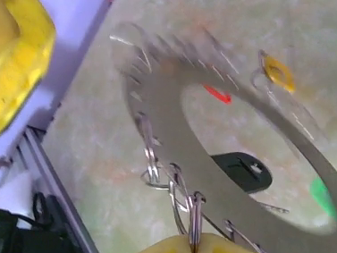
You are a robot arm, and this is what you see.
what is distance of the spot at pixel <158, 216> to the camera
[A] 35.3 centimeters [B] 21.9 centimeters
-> A
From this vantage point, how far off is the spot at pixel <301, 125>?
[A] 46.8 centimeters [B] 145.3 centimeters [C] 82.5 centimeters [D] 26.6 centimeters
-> D
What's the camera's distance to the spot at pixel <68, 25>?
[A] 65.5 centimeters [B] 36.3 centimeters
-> A
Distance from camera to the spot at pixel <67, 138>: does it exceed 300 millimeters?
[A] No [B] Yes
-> B
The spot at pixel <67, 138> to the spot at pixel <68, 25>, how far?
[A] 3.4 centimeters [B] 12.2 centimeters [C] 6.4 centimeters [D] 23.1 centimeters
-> D
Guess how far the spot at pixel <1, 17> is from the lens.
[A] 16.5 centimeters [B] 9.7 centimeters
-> B
